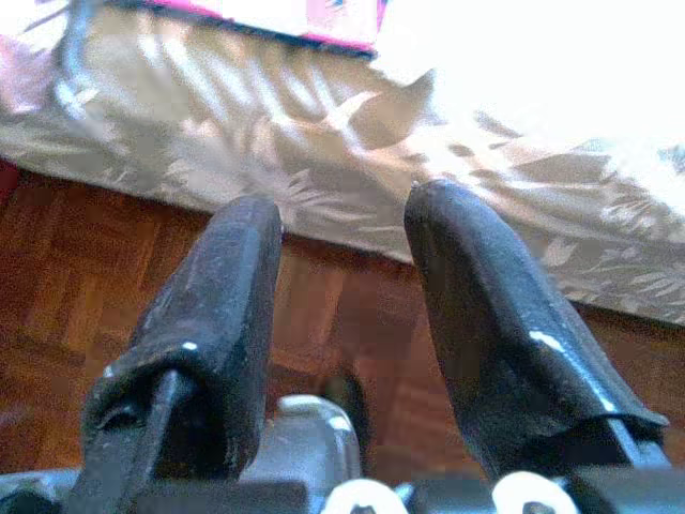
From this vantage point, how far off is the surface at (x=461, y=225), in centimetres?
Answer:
Looks like 7 centimetres.
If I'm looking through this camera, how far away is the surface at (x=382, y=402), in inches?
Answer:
About 28 inches from the camera.
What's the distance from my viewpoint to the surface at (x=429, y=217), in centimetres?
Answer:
The camera is 9 centimetres from the surface at (x=429, y=217).
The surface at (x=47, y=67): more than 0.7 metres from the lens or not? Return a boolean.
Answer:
false
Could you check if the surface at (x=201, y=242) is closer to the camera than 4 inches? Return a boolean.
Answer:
true
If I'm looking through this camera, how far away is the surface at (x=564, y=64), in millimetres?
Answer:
It's roughly 321 millimetres from the lens.
